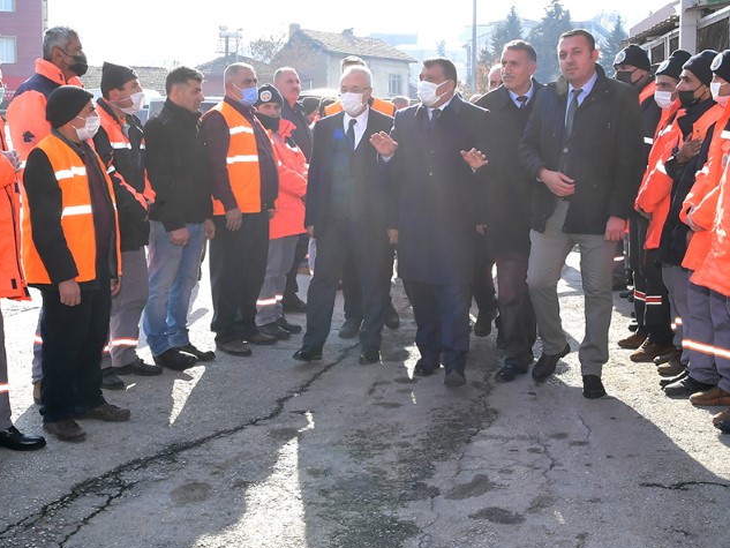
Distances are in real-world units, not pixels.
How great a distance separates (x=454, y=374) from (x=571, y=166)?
5.22 ft

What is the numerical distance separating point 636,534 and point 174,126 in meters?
4.94

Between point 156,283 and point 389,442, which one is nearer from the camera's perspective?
point 389,442

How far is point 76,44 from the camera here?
7406 millimetres

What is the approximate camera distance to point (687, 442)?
18.8ft

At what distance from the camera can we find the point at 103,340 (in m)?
6.32

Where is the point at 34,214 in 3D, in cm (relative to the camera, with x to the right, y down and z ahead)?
(-184, -33, 571)

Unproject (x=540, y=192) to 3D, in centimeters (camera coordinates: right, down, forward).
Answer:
(119, -56, 701)

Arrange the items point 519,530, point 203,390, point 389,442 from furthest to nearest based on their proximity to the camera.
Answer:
point 203,390 → point 389,442 → point 519,530

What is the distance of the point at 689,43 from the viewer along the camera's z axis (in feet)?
41.1

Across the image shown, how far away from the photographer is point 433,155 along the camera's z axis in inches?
287

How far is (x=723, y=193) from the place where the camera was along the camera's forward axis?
5.46m

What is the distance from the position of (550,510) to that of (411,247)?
299 centimetres

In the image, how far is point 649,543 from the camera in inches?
167

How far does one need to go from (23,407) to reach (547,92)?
408cm

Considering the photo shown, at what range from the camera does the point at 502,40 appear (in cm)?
7308

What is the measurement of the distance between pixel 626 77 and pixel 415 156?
2673 millimetres

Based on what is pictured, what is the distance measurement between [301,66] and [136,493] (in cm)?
6793

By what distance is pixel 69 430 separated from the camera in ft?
18.8

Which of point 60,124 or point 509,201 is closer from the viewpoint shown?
point 60,124

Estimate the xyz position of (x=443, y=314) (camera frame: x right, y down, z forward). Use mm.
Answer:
(547, 280, 7240)

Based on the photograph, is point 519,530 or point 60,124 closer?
point 519,530

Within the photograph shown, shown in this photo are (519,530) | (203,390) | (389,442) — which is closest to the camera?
(519,530)
